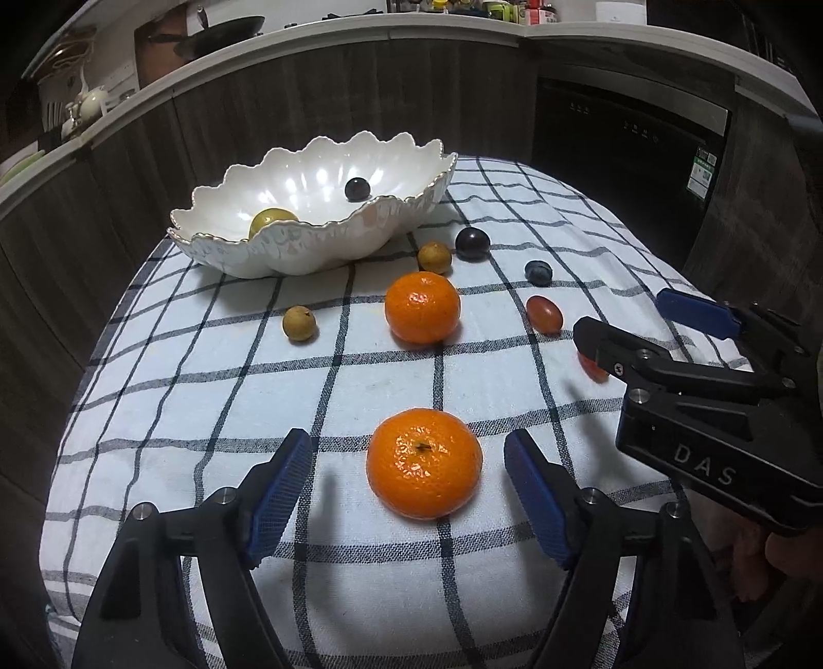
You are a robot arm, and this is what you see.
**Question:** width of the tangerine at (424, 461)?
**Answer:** 4.4cm

